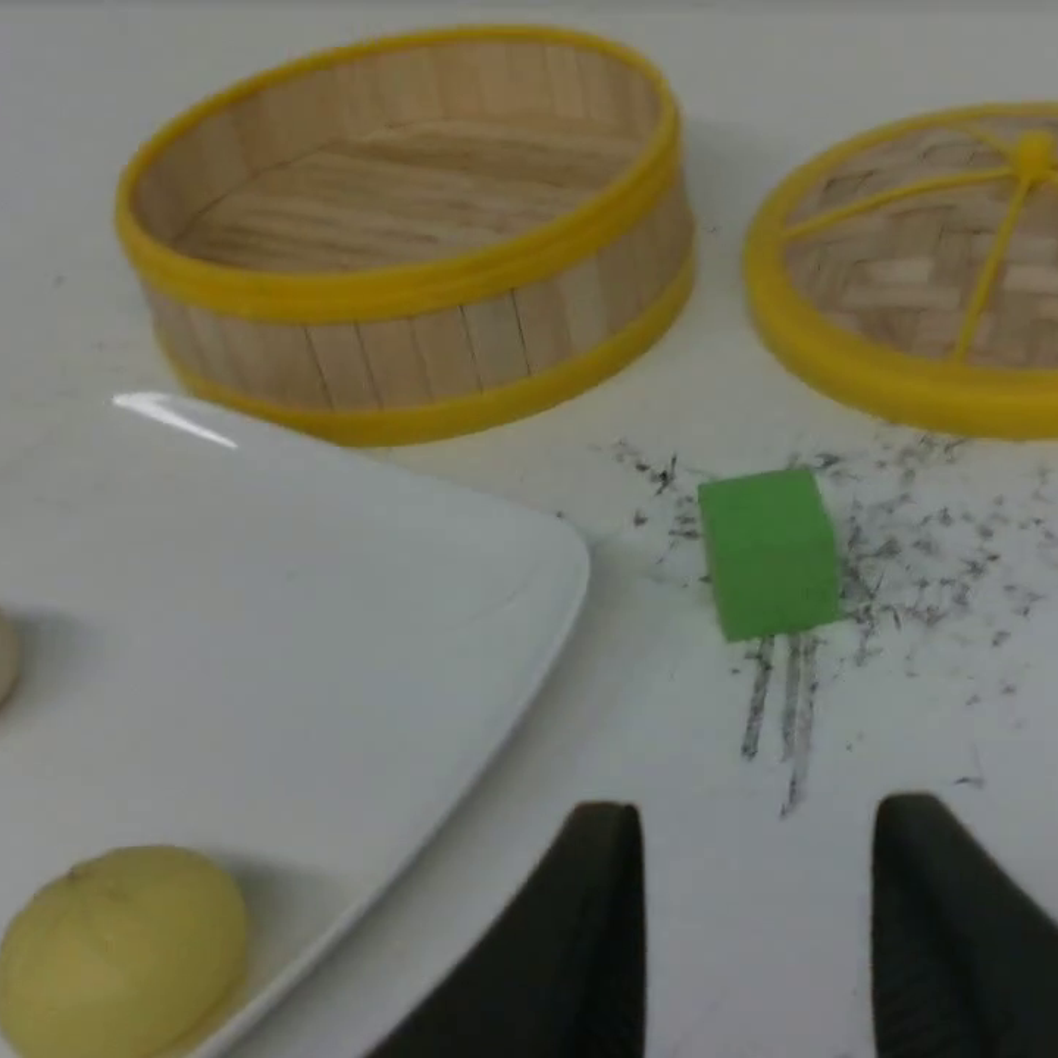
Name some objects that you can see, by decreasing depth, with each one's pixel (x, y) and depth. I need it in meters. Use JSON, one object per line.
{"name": "bamboo steamer basket", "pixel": [456, 231], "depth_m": 0.540}
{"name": "green block", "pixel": [773, 563], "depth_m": 0.376}

